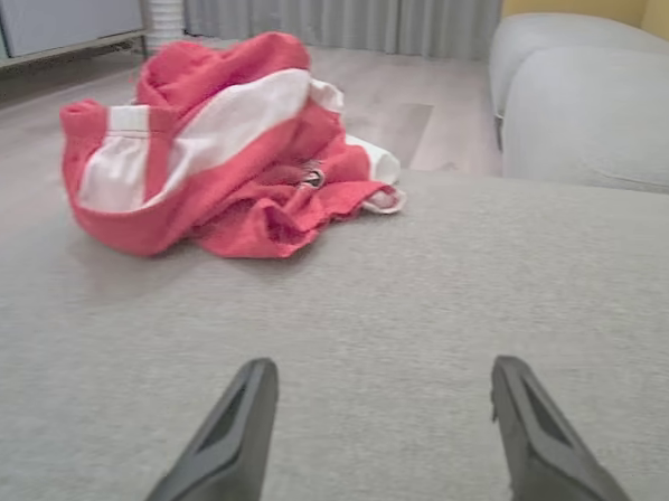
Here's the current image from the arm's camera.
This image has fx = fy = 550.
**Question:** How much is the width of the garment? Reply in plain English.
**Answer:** Approximately 7.5 in.

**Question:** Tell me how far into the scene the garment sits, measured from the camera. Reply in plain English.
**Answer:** About 13.0 in from the camera.

